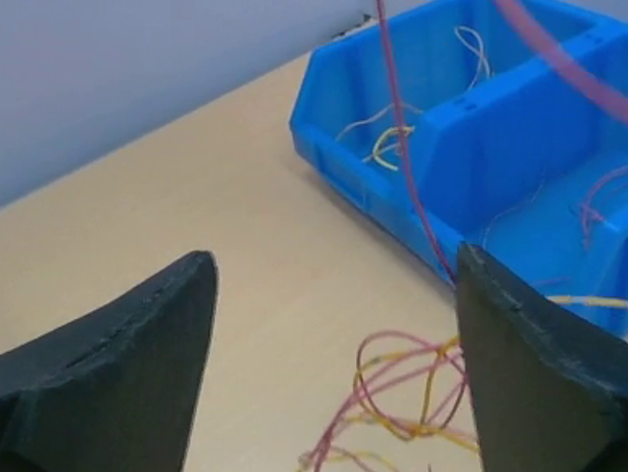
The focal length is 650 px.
Is the divided blue bin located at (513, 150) beyond where the jaws end up after a 10 centimeters advance along their pointing direction? True or false?
True
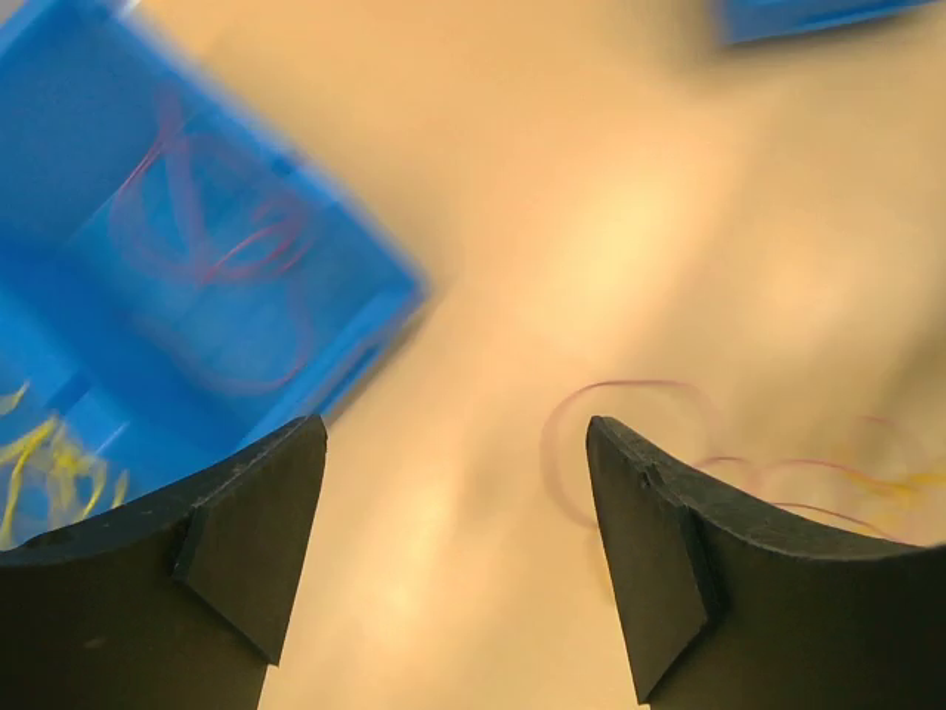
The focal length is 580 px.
Is the divided blue bin located at (172, 346) beyond where the jaws end up after a 30 centimeters advance along their pointing direction? True or false?
False
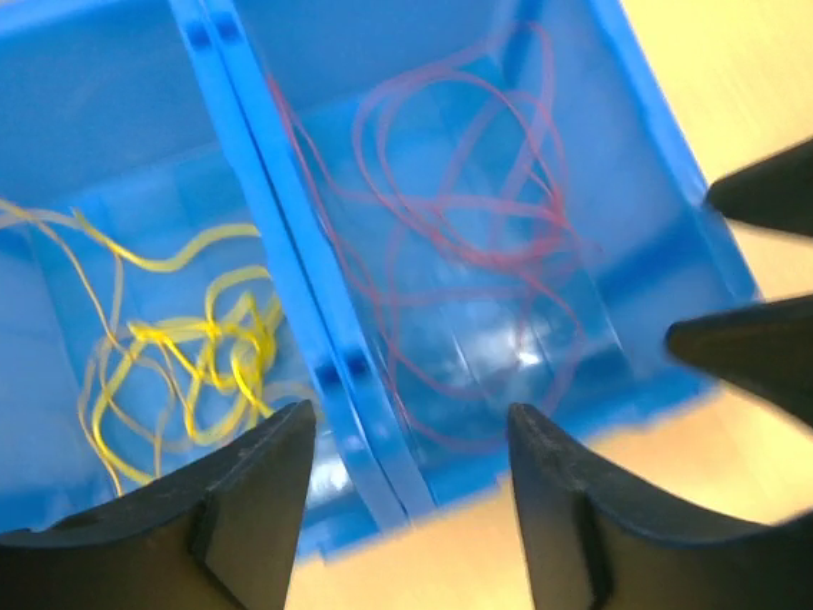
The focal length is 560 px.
Is the blue bin located at (661, 264) beyond where the jaws end up after a 7 centimeters advance along their pointing direction? True or false?
True
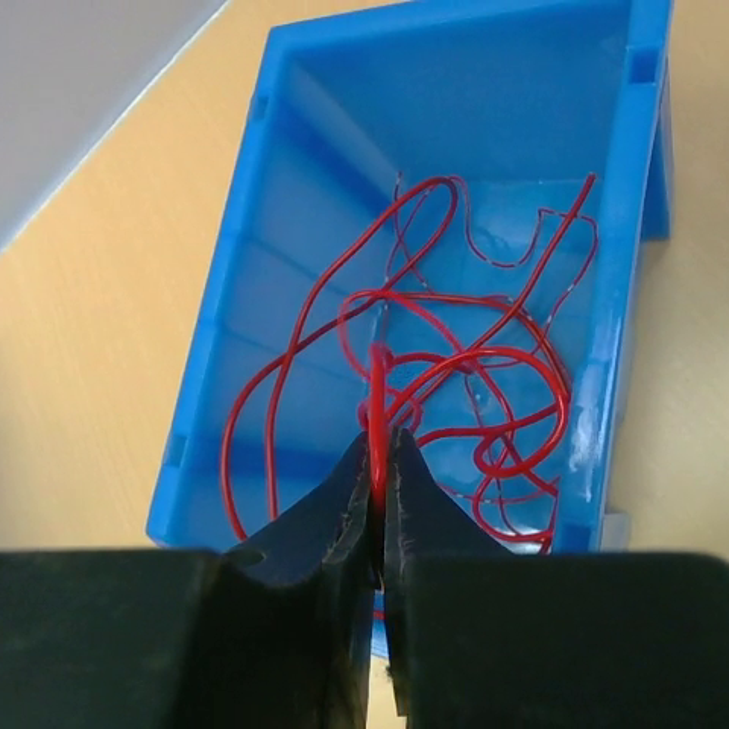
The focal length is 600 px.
Is the blue bin located at (520, 97) beyond where the jaws end up after a 30 centimeters advance along their pointing direction? True or false?
False
